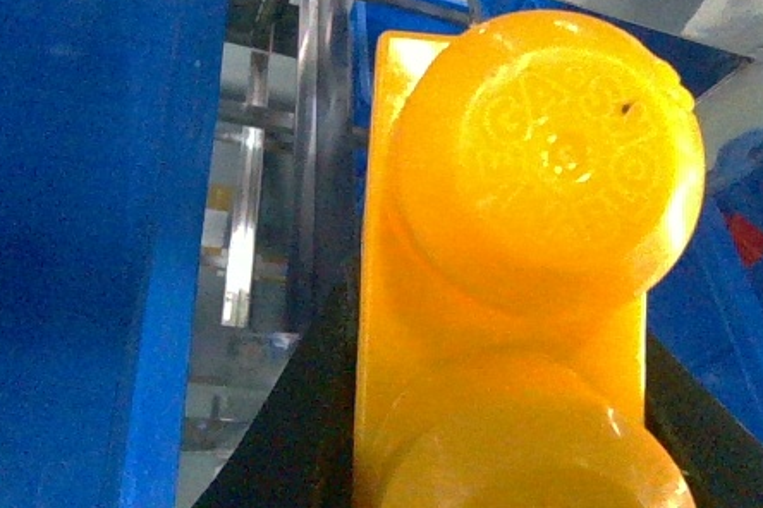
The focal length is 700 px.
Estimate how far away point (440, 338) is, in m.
0.069
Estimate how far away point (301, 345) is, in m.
0.074
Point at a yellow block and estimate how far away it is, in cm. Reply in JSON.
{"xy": [559, 174], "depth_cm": 5.9}
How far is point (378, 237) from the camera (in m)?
0.070
